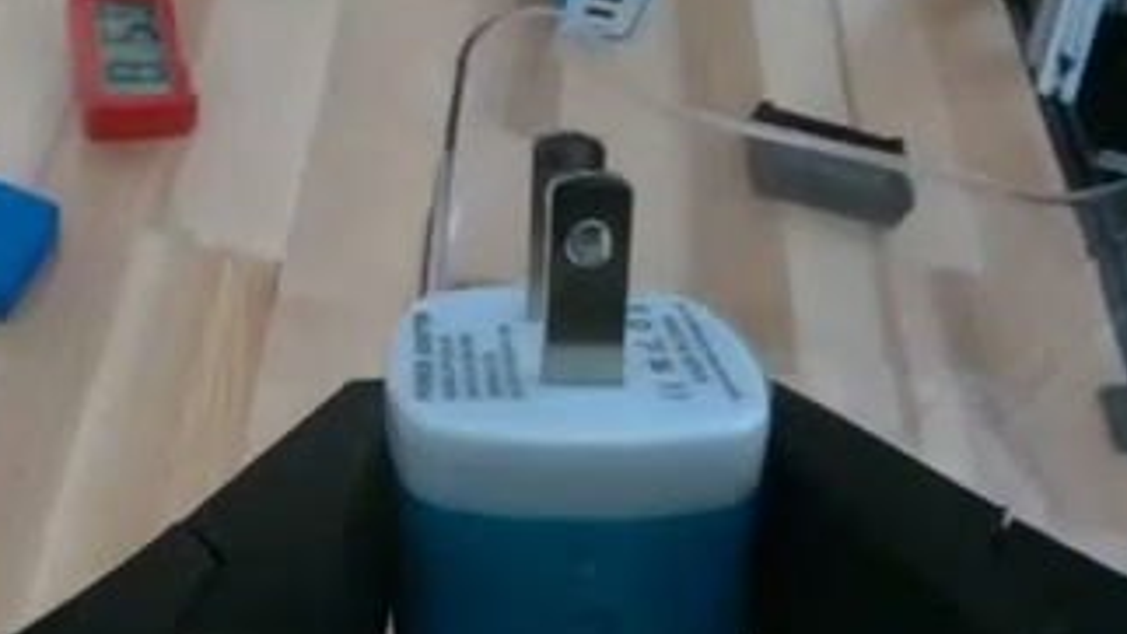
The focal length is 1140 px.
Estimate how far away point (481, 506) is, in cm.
8.2
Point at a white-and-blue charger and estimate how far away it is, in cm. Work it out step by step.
Pixel: (582, 509)
Endpoints: (393, 469), (761, 469)
Apparent span = 761 - 393 = 368 px
Real span ≈ 2.7 cm
Distance = focal length × real span / apparent span = 1140 × 2.7 / 368 = 8.4 cm
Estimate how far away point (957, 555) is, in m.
0.069
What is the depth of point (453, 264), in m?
0.376
